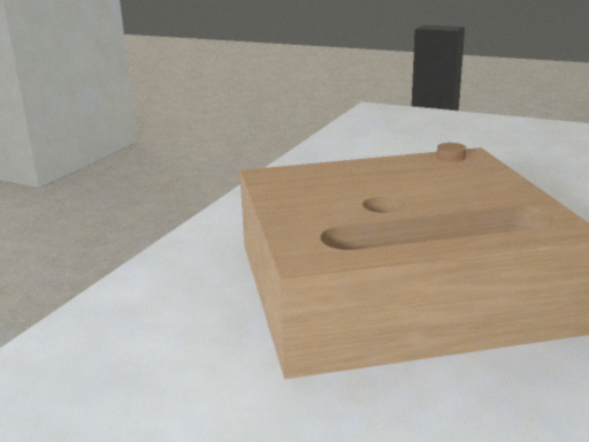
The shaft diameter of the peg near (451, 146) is 0.020 meters.
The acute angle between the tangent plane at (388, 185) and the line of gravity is 90 degrees.
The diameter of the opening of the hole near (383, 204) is 0.026 meters.
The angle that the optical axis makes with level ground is 24 degrees.
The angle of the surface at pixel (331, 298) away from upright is 0 degrees.
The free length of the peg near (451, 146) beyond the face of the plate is 0.008 meters.
